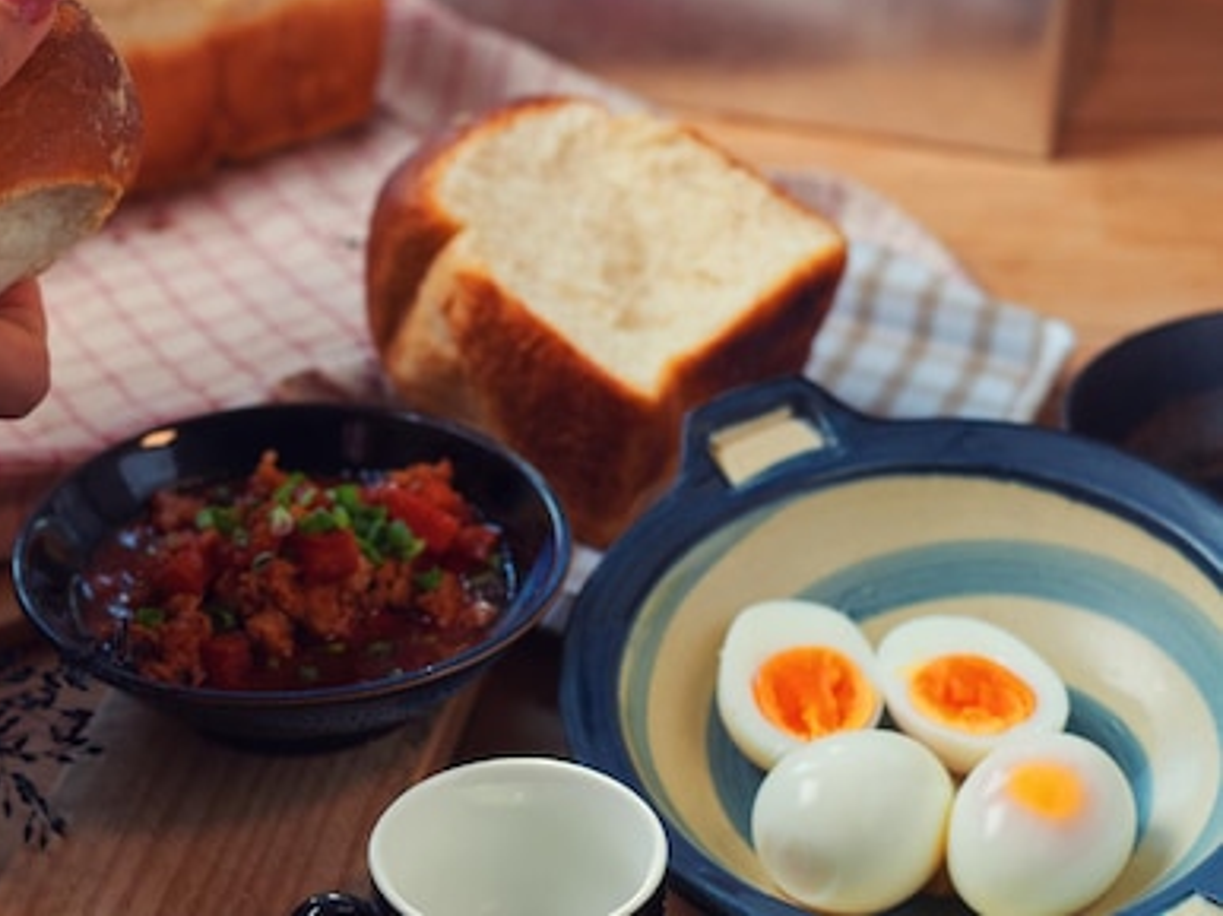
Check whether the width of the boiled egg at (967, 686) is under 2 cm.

nope

